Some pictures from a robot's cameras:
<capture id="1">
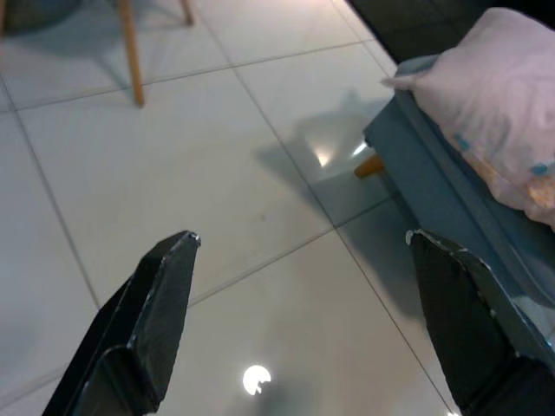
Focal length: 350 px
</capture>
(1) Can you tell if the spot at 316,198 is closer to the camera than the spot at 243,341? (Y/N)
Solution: N
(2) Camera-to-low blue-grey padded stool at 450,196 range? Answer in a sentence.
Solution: Judging by eye, the low blue-grey padded stool at 450,196 is 750 millimeters from the camera.
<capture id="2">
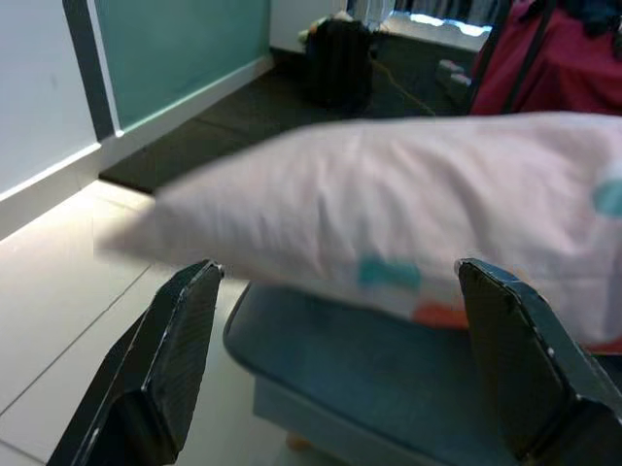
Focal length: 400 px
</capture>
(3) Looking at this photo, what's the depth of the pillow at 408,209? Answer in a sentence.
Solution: The pillow at 408,209 is at a depth of 241 millimeters.
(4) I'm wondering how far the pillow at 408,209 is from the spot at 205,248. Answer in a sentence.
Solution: In the real scene, the spot at 205,248 and the pillow at 408,209 are separated by 140 millimeters, point to point.
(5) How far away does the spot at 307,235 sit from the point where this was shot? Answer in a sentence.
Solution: From where the picture was taken, the spot at 307,235 is about 253 millimeters away.
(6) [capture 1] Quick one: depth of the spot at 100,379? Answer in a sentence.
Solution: Relative to the camera, the spot at 100,379 sits at a depth of 64 millimeters.
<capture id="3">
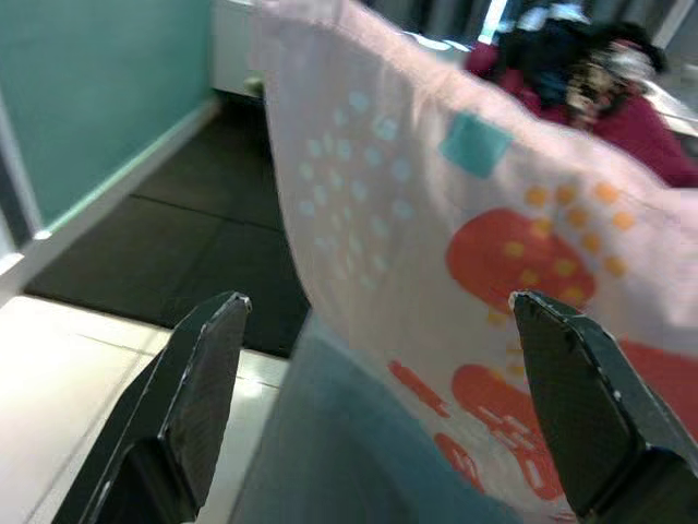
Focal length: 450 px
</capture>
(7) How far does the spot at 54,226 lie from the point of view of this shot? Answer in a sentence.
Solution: From where the picture was taken, the spot at 54,226 is about 1119 millimeters away.
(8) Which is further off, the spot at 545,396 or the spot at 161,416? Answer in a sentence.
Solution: Measured from the camera, the farther of the spot at 545,396 and the spot at 161,416 is the spot at 545,396.
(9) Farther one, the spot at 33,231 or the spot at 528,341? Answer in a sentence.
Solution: Between the spot at 33,231 and the spot at 528,341, the object deeper in the scene is the spot at 33,231.
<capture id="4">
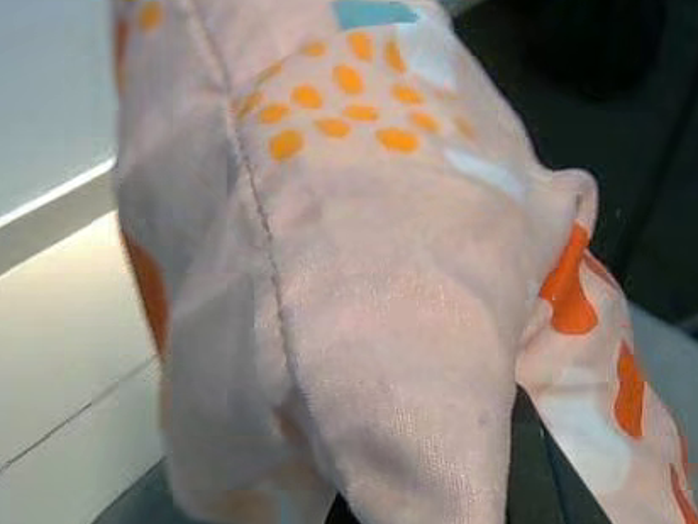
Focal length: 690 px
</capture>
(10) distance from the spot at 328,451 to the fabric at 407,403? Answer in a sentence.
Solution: The spot at 328,451 and the fabric at 407,403 are 10 millimeters apart.
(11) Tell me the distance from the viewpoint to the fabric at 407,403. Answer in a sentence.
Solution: The fabric at 407,403 sits 67 millimeters from the camera.
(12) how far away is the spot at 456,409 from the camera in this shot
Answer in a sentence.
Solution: From where the picture was taken, the spot at 456,409 is about 68 millimeters away.
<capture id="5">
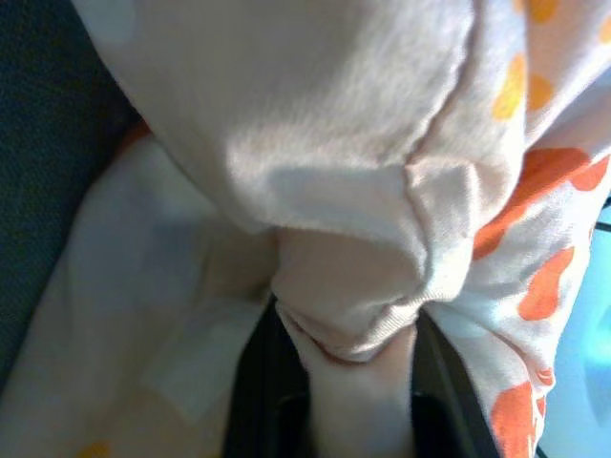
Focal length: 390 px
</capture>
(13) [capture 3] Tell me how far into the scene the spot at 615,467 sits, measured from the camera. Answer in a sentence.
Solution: Along the camera's viewing axis, the spot at 615,467 is 69 millimeters out.
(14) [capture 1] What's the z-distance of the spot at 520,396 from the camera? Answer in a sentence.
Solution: The camera sees the spot at 520,396 at a depth of 70 millimeters.
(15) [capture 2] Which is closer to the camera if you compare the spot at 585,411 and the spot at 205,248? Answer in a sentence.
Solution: Of the spot at 585,411 and the spot at 205,248, the lower depth value goes to the spot at 585,411.
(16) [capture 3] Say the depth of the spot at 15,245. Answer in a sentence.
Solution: The estimated depth of the spot at 15,245 from the camera is 1008 millimeters.
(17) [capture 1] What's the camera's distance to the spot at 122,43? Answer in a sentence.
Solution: Looking through the camera, the spot at 122,43 is about 978 millimeters away.
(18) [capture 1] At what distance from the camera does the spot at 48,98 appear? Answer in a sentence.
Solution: The camera sees the spot at 48,98 at a depth of 837 millimeters.
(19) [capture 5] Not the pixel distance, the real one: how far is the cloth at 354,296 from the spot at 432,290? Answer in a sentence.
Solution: The straight-line distance between the cloth at 354,296 and the spot at 432,290 is 13 millimeters.
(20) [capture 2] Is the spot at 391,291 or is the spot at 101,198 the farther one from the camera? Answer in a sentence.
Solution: As for the spot at 391,291 and the spot at 101,198, the farther away is the spot at 101,198.
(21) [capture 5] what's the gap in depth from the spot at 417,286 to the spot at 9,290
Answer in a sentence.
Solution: Relative to the camera, the spot at 9,290 is deeper than the spot at 417,286 by 31 millimeters.
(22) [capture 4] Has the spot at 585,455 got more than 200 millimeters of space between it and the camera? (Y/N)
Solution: N
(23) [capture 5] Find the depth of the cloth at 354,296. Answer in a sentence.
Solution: The cloth at 354,296 lies at roughly 66 millimeters from the camera.
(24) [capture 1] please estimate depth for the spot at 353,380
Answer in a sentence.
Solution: Judging by eye, the spot at 353,380 is 807 millimeters from the camera.
